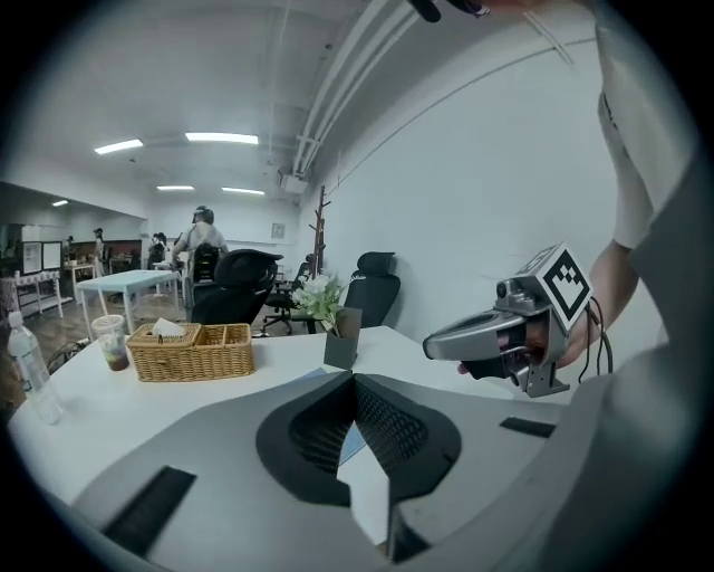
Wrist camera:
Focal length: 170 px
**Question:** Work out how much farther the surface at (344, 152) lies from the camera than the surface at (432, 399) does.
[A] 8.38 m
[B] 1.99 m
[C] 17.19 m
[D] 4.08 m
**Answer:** [B]

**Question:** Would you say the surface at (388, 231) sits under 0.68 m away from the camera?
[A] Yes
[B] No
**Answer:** [B]

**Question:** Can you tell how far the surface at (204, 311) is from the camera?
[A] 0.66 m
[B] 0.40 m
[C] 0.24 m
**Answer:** [B]

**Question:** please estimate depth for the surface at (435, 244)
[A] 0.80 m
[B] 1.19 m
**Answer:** [A]

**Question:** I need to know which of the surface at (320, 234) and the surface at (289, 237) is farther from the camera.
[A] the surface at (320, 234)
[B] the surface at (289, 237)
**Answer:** [B]

